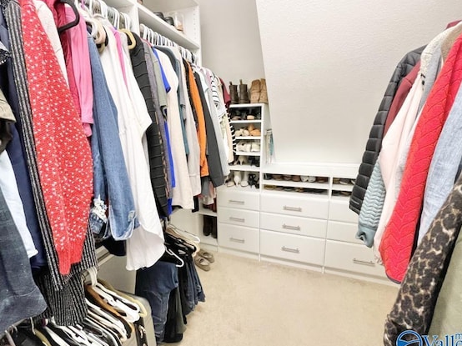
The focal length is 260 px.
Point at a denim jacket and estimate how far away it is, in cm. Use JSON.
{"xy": [109, 163], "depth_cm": 82.3}
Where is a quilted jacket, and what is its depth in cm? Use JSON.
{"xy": [379, 129], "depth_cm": 105.0}
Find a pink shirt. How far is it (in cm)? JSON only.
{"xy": [82, 70], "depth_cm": 79.8}
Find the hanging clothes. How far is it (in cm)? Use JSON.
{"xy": [422, 159], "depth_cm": 73.2}
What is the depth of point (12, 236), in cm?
60.6
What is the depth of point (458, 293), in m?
0.536
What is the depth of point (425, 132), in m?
0.732
